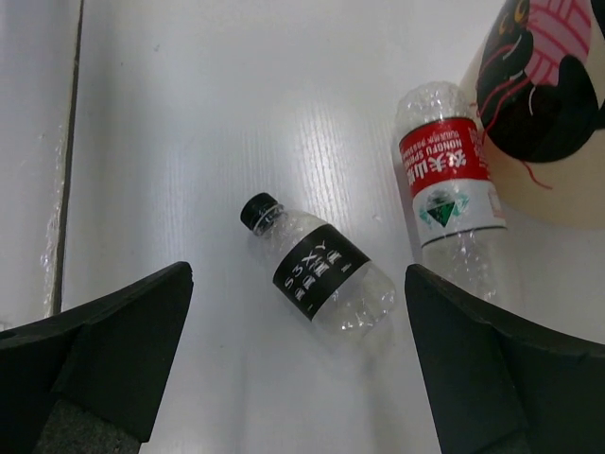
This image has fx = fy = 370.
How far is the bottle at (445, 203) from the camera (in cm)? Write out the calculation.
Real span ≈ 6.0 cm
Edges: (414, 212), (495, 190)
Span in pixels = √((495 − 414)² + (212 − 190)²) = 84 px
Distance = focal length × real span ÷ span in pixels = 370 × 6.0 ÷ 84 = 26.4 cm
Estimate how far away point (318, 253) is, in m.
0.26
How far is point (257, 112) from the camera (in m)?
0.36
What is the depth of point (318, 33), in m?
0.38
